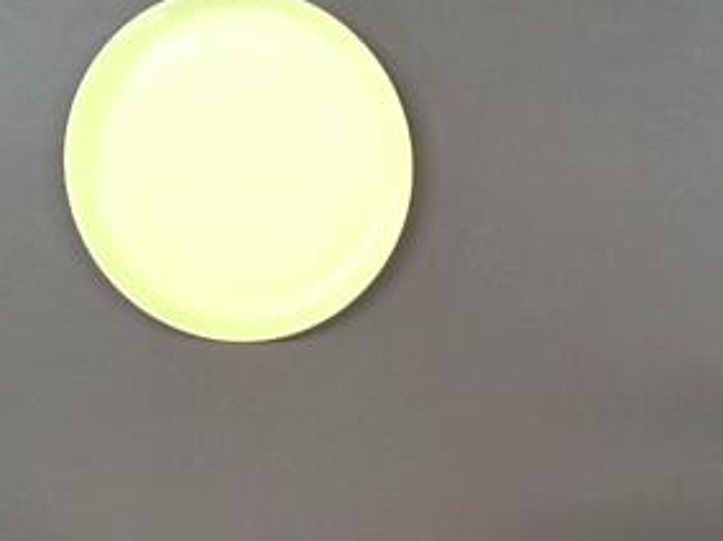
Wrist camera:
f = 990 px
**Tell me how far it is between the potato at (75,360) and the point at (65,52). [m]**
potato not found

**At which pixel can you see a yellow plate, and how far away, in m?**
(236,164), 0.551m

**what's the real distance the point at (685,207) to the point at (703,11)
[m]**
0.103

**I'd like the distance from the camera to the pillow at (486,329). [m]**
not in frame

